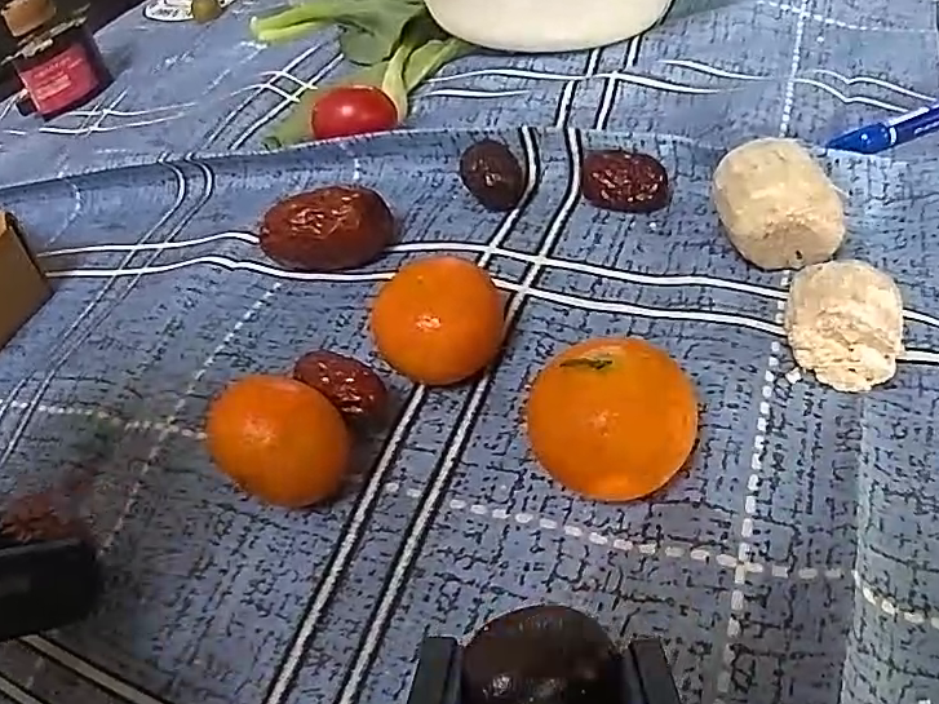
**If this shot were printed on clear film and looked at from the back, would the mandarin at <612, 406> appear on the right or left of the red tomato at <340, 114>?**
left

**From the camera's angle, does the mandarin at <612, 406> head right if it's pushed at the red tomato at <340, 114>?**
no

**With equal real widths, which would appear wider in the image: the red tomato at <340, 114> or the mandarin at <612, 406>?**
the mandarin

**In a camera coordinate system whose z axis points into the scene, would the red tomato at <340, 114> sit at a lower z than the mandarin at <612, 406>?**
no

